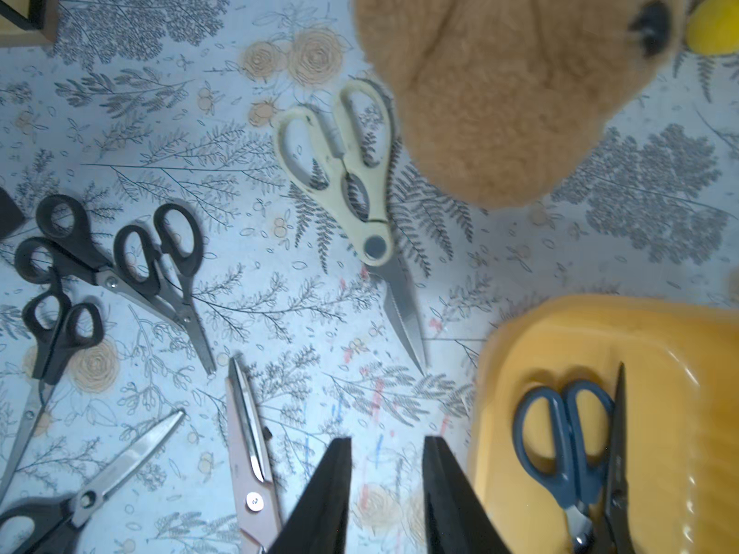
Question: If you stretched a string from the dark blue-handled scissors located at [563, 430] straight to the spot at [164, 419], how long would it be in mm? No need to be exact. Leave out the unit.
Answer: 265

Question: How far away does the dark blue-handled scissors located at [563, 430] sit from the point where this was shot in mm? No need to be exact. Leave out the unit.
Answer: 183

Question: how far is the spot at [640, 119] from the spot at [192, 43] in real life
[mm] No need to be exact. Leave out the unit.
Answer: 332

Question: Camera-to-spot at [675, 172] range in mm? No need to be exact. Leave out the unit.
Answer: 200

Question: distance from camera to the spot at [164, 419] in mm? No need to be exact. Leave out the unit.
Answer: 226

